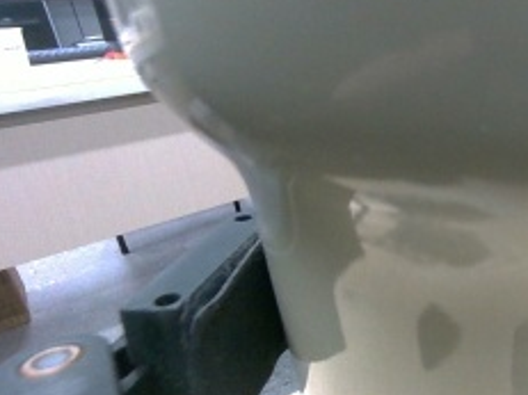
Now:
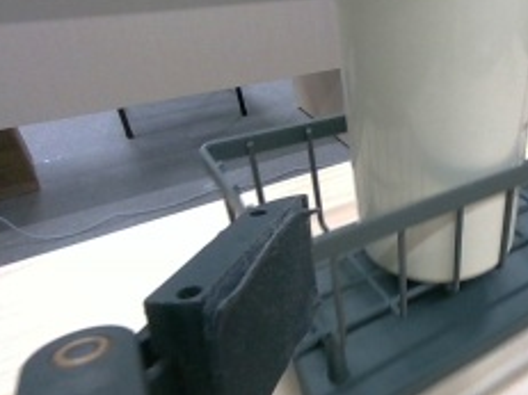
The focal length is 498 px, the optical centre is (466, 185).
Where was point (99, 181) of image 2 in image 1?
[92, 306]
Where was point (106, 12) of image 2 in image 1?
[97, 146]
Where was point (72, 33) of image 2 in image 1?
[63, 169]
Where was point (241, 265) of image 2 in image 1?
on the gripper
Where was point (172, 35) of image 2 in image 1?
[163, 159]
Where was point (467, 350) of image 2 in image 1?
out of view
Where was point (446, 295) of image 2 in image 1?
out of view
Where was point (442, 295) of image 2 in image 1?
out of view
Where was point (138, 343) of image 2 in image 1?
on the gripper
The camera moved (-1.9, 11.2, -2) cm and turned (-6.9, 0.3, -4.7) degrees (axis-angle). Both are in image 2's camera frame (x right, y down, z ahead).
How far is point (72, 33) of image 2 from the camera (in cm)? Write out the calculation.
Match in image 1: (63, 169)
Lens distortion: too large to triangulate
Depth: about 122.4 cm
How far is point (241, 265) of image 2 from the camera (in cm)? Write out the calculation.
Match in image 1: it moves with the camera, so can't triangulate
Depth: about 7.4 cm
